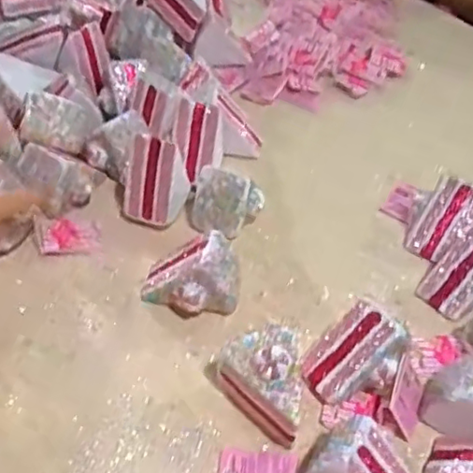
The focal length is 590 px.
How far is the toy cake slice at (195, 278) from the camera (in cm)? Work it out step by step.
Opposite edges: (140, 289), (238, 288)
Actual size ≈ 8.8 cm
Size in the image = √((238 - 140)² + (289 - 288)²) = 98 px
Depth = focal length · actual size / size in the image = 590 · 8.8 / 98 = 53.0 cm
